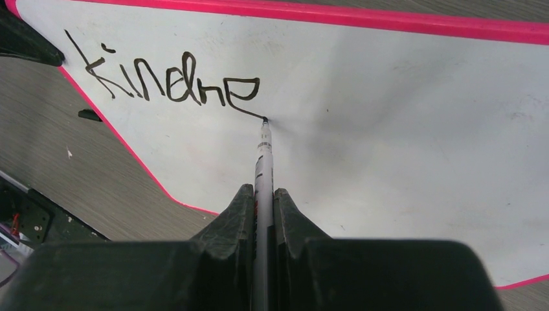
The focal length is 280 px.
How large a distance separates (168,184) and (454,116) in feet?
0.975

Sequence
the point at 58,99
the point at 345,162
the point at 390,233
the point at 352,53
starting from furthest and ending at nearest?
the point at 58,99 > the point at 390,233 > the point at 345,162 > the point at 352,53

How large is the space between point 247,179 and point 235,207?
154 millimetres

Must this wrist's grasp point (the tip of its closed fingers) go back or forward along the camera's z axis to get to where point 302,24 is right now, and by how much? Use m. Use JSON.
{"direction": "back", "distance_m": 0.027}

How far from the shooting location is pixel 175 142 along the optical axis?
245 millimetres

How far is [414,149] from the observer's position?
6.57 inches

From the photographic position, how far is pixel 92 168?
0.468m

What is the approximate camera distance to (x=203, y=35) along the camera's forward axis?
0.469ft

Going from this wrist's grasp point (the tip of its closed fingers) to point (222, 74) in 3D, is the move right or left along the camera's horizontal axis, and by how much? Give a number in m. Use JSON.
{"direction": "left", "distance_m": 0.025}

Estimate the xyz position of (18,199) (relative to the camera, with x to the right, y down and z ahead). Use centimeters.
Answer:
(-46.5, 7.5, 50.9)

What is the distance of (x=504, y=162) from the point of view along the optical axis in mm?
154

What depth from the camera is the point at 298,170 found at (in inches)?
8.89

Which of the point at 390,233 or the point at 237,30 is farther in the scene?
the point at 390,233

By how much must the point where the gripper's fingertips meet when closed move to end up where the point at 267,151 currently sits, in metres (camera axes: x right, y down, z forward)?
(0.001, -0.022, 0.002)

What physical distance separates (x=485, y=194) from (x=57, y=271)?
22.4 cm

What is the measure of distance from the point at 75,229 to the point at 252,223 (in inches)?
20.64

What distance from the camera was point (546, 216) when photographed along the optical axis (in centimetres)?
18.4

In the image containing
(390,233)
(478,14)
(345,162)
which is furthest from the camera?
(478,14)

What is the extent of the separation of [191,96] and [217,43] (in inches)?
2.04

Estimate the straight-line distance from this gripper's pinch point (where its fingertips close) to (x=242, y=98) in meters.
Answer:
0.063

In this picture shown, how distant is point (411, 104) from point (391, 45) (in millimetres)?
36

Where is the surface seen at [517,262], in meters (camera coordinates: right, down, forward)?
(0.218, 0.092, 0.245)

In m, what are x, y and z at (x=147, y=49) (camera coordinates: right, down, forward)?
(-0.072, -0.064, 0.162)

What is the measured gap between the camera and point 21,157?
1.664 ft

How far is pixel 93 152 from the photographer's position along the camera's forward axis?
0.463m

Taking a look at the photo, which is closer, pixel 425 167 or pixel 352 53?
pixel 352 53
